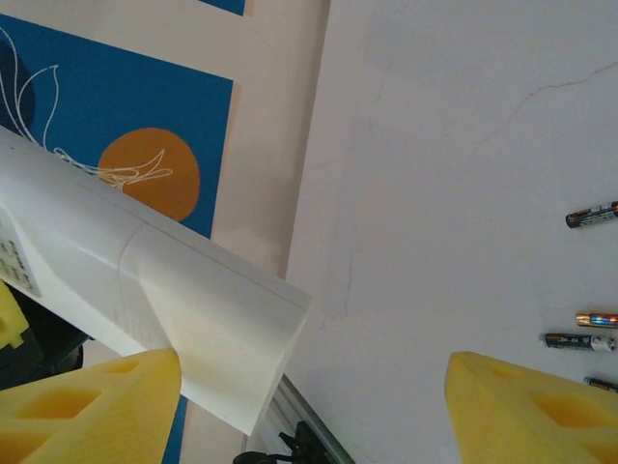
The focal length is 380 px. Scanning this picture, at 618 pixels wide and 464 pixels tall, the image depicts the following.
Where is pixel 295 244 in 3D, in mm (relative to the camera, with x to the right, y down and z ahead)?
(-19, 21, 664)

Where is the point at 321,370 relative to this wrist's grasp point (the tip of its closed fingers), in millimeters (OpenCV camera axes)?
(19, 164, 447)

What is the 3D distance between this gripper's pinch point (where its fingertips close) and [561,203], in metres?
0.257

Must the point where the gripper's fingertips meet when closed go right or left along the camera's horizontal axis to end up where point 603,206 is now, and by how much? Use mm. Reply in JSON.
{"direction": "right", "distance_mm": 189}

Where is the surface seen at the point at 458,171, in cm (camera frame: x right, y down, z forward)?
(14.2, -5.7, 35.6)

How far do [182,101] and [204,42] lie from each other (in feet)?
0.347

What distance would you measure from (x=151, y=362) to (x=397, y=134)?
41.5cm

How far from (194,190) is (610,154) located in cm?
57.4

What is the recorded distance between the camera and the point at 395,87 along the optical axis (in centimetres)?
45.6

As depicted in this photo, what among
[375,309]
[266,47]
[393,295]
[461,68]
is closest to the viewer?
[461,68]

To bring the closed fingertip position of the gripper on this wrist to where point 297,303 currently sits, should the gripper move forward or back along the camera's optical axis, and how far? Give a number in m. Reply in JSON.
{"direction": "back", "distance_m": 0.017}

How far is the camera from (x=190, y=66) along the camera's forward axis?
630 millimetres

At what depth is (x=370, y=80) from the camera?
50.9 cm

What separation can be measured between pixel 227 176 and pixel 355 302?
1.127 ft

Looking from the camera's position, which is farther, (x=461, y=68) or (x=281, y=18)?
(x=281, y=18)

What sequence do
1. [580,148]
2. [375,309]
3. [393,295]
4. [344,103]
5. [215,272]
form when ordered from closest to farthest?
[215,272], [580,148], [393,295], [375,309], [344,103]

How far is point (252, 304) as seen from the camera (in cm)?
7.5

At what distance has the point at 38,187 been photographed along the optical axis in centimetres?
8.2

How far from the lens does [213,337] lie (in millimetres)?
77

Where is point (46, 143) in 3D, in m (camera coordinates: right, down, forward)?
(-0.387, -0.132, 0.559)

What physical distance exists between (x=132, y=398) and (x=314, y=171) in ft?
1.893

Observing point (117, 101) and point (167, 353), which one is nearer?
point (167, 353)

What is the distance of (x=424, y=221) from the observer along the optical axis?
0.390 metres

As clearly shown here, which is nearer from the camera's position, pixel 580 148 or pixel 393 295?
pixel 580 148

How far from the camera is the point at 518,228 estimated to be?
11.67 inches

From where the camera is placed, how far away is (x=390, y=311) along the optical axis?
16.58 inches

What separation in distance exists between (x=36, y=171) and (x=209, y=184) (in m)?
0.603
